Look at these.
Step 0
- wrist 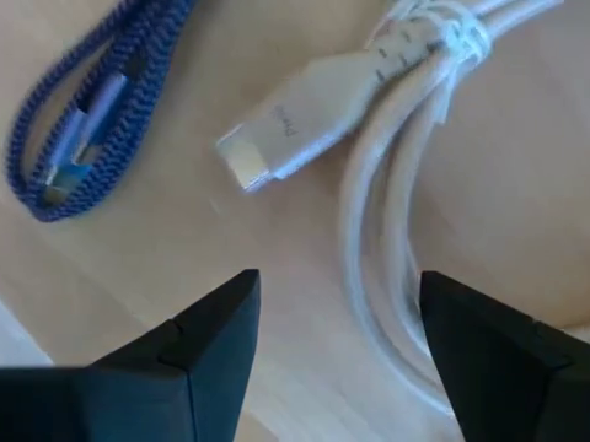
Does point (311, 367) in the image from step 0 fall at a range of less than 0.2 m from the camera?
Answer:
Yes.
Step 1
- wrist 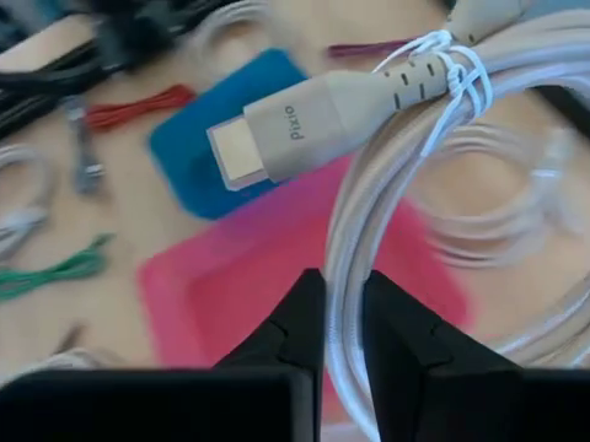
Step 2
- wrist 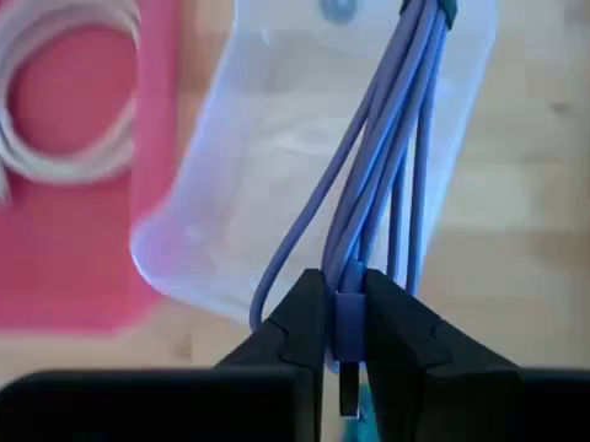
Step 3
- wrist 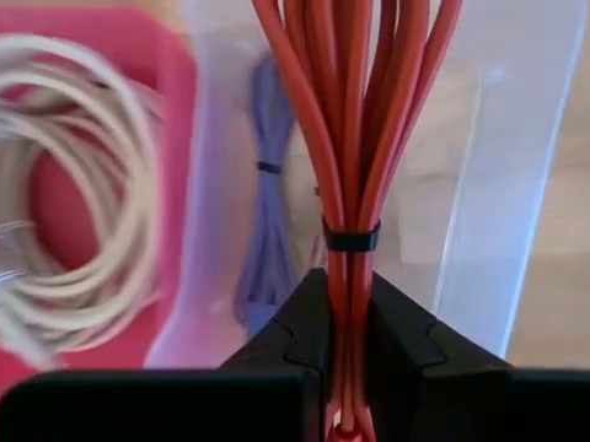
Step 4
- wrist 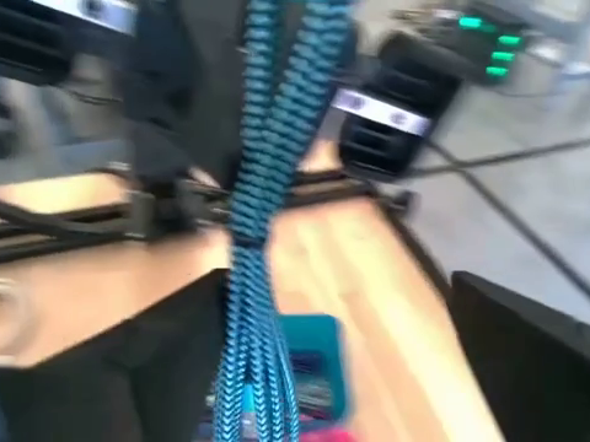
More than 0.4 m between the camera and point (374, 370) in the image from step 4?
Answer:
Yes.
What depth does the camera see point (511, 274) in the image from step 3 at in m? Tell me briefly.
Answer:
Depth: 0.212 m.
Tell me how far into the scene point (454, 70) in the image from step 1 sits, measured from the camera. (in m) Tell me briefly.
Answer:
Estimated at 0.092 m.
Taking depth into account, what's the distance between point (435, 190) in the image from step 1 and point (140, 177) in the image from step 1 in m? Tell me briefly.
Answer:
It comes to 0.361 m.
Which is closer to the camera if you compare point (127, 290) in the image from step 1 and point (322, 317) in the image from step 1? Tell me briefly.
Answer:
Point (322, 317) in the image from step 1 is nearer the lens.
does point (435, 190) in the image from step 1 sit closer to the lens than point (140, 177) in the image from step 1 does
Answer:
Yes.
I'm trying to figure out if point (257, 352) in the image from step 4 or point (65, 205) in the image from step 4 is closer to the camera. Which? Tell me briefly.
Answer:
Closer: point (257, 352) in the image from step 4
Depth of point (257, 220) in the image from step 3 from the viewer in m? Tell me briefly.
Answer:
That's 0.231 m.
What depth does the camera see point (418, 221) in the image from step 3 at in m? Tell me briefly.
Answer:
I'd say 0.218 m.
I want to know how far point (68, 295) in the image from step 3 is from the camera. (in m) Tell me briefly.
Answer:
0.209 m from the camera.
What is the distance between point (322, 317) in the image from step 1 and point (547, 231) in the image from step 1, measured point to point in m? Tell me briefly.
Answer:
It comes to 0.370 m.
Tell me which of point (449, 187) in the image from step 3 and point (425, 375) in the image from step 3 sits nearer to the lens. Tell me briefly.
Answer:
The nearer one is point (425, 375) in the image from step 3.
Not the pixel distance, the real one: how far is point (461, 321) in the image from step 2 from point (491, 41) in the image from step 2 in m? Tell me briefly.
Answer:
0.193 m
